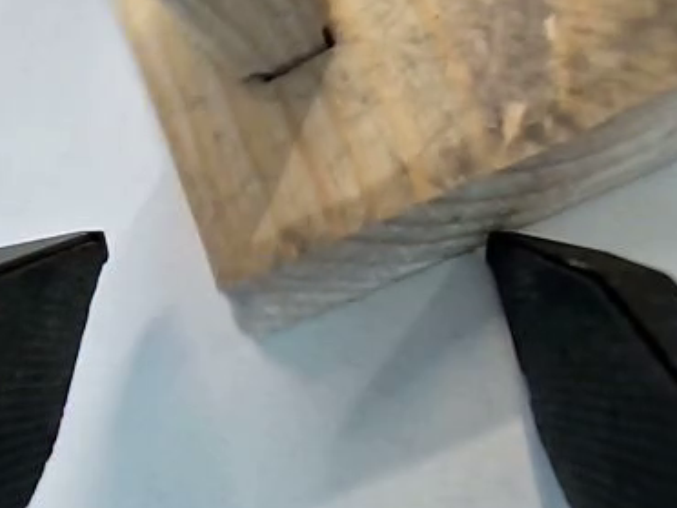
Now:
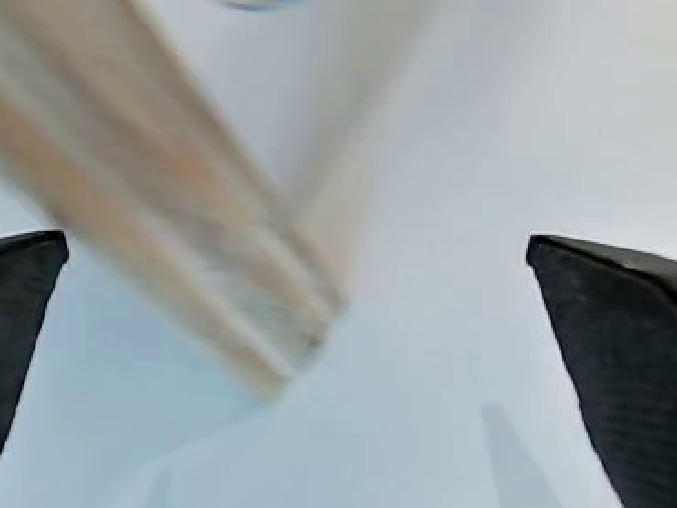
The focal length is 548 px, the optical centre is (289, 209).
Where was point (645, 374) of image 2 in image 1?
on the gripper
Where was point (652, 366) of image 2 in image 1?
on the gripper
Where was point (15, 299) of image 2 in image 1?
on the gripper
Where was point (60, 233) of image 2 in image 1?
on the gripper
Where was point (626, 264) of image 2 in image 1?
on the gripper
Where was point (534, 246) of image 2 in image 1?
on the gripper
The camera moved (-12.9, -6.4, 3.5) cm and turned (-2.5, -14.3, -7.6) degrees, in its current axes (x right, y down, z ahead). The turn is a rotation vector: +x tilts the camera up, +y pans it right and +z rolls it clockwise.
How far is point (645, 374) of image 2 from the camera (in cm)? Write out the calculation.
Match in image 1: it moves with the camera, so can't triangulate
Estimated depth ≈ 6.9 cm
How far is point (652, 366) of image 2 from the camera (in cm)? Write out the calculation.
Match in image 1: it moves with the camera, so can't triangulate
Estimated depth ≈ 6.7 cm
